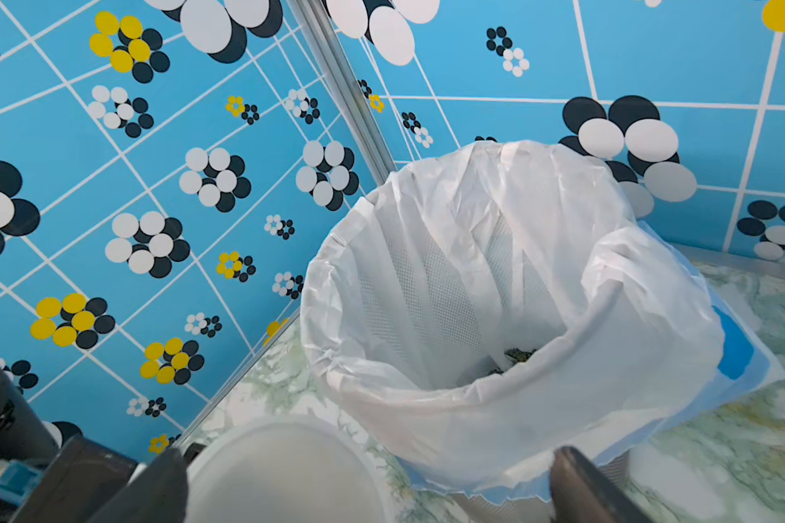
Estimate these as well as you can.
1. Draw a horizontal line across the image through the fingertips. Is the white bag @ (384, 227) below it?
No.
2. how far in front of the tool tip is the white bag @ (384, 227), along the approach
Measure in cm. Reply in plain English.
The approach-axis offset between the TCP and the white bag @ (384, 227) is 29.6 cm.
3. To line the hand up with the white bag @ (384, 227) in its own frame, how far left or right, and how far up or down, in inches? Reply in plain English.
The sideways and vertical offset from the gripper's axis to the white bag @ (384, 227) is 0.9 in to the right and 3.5 in down.
